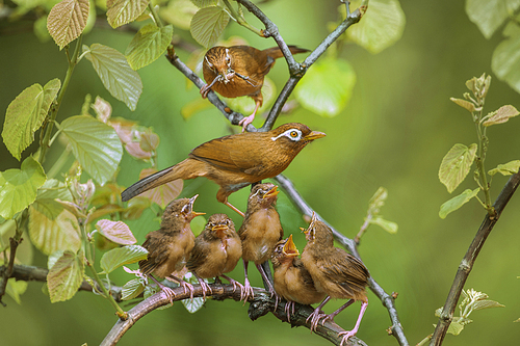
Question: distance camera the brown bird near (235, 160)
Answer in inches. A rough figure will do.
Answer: about 27 inches

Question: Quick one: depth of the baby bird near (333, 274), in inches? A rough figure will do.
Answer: about 25 inches

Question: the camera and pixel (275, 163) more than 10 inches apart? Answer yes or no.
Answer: yes

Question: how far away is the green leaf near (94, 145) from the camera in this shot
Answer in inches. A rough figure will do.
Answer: about 27 inches

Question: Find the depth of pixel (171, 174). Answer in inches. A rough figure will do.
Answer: about 27 inches

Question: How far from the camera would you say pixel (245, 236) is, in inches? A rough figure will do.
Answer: about 27 inches

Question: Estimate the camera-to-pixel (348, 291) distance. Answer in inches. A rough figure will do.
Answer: about 25 inches

